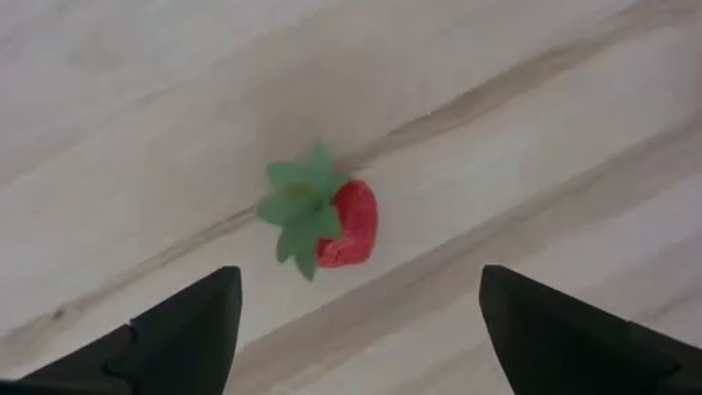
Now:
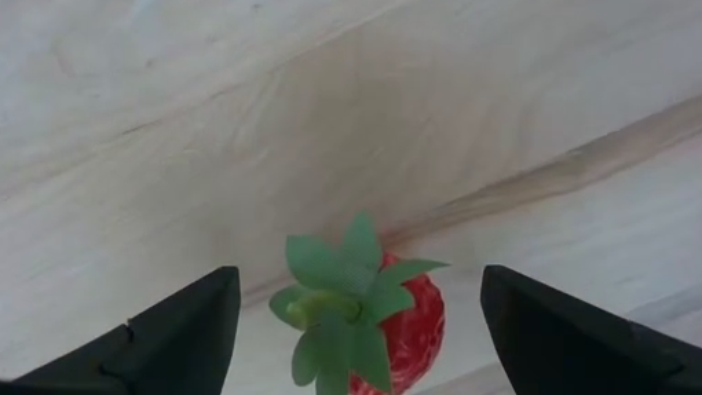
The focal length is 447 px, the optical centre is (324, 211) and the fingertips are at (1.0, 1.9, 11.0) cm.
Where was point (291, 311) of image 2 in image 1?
[273, 216]
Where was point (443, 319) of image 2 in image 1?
[376, 211]
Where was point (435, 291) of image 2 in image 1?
[368, 190]
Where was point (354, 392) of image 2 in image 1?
[320, 258]
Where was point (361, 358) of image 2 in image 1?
[323, 229]
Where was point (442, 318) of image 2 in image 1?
[375, 210]
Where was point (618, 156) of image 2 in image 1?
[486, 101]
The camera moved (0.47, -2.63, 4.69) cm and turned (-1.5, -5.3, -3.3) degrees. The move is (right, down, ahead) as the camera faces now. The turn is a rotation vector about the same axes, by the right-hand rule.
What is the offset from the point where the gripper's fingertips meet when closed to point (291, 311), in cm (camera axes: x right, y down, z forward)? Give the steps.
Match in image 1: (273, 216)
Lens distortion: small
With the camera's turn undone = (273, 216) rotated by (1.5, 5.3, 3.3) degrees = (315, 203)
Shift in y = 203 - 311 = -108 px
Pixels from centre = 203 - 211 = -8 px
Depth = (focal length · move down - pixels from centre · move ahead) / shift = (447 · (-2.63) - (-8) · 4.69) / (-108) = (-1175.61 - (-37.52)) / (-108) = -1138.09 / (-108) = 10.5 cm
Right of the camera = (x - centre x) · depth / focal length = (291 - 324) · 10.5 / 447 = -0.8 cm
Down from the camera = (y - centre y) · depth / focal length = (311 - 211) · 10.5 / 447 = 2.3 cm
From the fingertips = (right, down, depth) - fingertips = (-0.8, 2.3, 10.5) - (1.0, 1.9, 11.0) = (-1.8, 0.4, -0.5) cm
Between the fingers? yes
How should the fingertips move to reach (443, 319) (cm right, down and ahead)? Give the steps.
Match in image 1: (376, 211)
Lens distortion: small
With the camera's turn undone = (376, 211) rotated by (1.5, 5.3, 3.3) degrees = (419, 203)
Shift in y = 203 - 319 = -116 px
Pixels from centre = 203 - 211 = -8 px
Depth = (focal length · move down - pixels from centre · move ahead) / shift = (447 · (-2.63) - (-8) · 4.69) / (-116) = (-1175.61 - (-37.52)) / (-116) = -1138.09 / (-116) = 9.8 cm
Right of the camera = (x - centre x) · depth / focal length = (443 - 324) · 9.8 / 447 = 2.6 cm
Down from the camera = (y - centre y) · depth / focal length = (319 - 211) · 9.8 / 447 = 2.4 cm
From the fingertips = (right, down, depth) - fingertips = (2.6, 2.4, 9.8) - (1.0, 1.9, 11.0) = (1.6, 0.5, -1.2) cm
Between the fingers? yes
